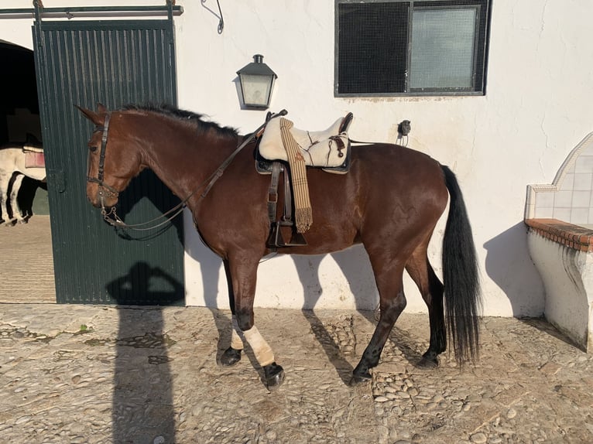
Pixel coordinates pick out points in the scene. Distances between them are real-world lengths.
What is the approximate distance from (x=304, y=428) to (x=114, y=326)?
2.30m

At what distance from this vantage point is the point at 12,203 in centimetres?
807

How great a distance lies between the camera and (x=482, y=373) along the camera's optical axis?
2576mm

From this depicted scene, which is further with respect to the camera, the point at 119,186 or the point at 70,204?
the point at 70,204

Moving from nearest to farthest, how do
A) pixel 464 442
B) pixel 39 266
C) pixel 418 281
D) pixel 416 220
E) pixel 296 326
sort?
pixel 464 442, pixel 416 220, pixel 418 281, pixel 296 326, pixel 39 266

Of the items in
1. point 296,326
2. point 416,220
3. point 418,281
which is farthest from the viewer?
point 296,326

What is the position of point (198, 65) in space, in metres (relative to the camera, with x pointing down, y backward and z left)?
(-1.65, -3.57, 1.03)

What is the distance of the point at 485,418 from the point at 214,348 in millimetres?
2083

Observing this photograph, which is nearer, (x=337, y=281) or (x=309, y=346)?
(x=309, y=346)

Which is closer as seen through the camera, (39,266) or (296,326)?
(296,326)

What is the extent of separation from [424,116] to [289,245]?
2.10 meters

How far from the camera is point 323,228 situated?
250 centimetres

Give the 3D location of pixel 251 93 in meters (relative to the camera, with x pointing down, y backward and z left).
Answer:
(-1.28, -3.39, 0.45)

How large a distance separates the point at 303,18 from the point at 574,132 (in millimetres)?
2935

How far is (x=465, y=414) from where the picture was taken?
7.03 ft

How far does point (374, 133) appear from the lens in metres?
3.53

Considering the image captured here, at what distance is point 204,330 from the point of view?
331 centimetres

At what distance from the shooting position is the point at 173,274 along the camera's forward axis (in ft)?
12.6

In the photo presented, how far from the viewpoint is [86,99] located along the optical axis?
12.0 ft

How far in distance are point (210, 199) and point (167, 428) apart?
1474 mm

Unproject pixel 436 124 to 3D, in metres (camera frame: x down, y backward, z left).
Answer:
(-1.00, -3.48, -1.43)

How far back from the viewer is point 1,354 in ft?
9.27

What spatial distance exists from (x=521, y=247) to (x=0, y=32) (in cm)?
593
